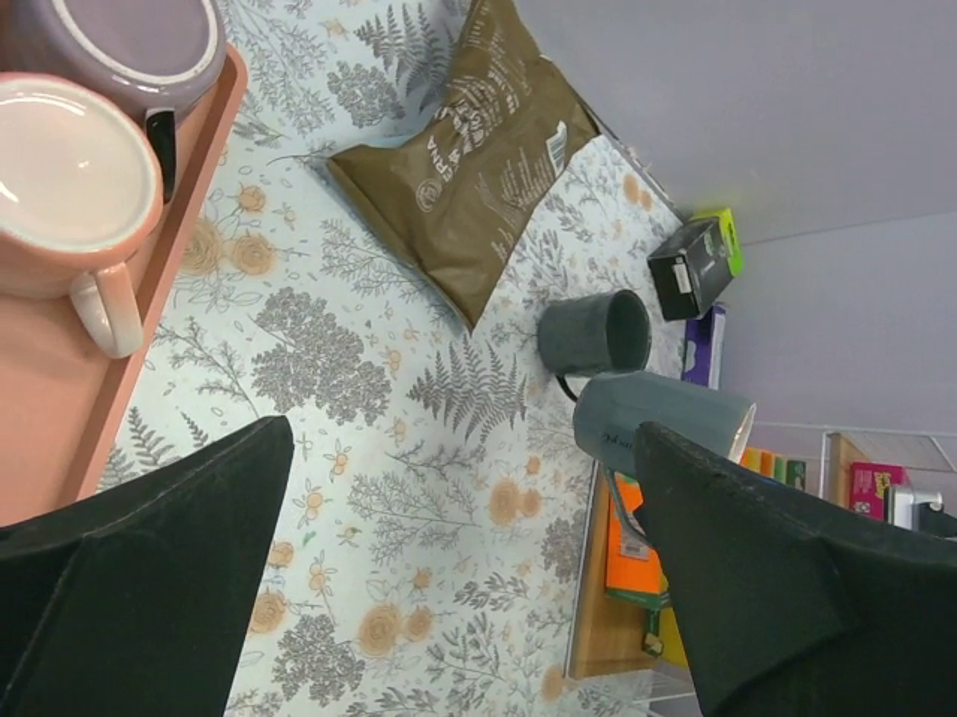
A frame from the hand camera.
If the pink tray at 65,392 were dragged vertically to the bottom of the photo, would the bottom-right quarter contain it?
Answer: No
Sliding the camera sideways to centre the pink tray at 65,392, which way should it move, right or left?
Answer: Left
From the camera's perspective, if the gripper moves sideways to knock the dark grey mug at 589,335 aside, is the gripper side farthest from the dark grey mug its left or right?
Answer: Left
